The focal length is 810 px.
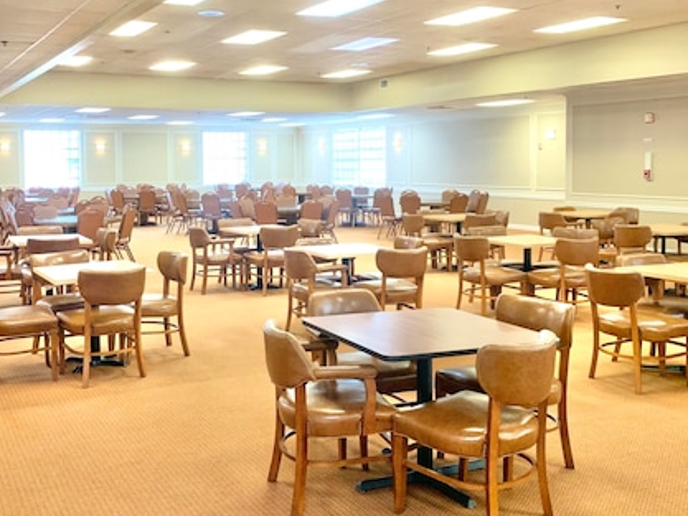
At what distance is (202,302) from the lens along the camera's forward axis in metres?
8.64

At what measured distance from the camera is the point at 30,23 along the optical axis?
24.2 ft

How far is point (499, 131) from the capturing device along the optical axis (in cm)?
1729

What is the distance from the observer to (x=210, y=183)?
2462cm

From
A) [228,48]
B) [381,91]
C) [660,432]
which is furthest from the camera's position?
[381,91]

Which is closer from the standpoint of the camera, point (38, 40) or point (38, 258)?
point (38, 258)

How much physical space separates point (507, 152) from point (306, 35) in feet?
26.4

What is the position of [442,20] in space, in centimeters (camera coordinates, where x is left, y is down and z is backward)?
(-114, -274, -931)

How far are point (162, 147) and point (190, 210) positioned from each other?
8197 mm

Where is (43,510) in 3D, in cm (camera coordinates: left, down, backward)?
(130, 109, -350)

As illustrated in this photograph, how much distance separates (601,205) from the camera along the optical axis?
13.0m

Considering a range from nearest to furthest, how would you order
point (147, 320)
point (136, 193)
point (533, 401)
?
1. point (533, 401)
2. point (147, 320)
3. point (136, 193)

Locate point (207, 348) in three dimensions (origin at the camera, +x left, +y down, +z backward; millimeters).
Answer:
(1101, 726, -6499)

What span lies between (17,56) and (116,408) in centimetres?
615

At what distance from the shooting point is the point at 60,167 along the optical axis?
22593 mm

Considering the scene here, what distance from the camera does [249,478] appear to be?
3.87 meters

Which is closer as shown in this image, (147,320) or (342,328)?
(342,328)

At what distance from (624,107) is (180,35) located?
6801mm

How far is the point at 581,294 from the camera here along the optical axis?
8.64 m

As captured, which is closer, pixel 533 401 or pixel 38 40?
pixel 533 401

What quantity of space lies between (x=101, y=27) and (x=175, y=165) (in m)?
16.7

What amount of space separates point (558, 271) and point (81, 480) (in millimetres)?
5228

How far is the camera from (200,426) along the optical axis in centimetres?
463
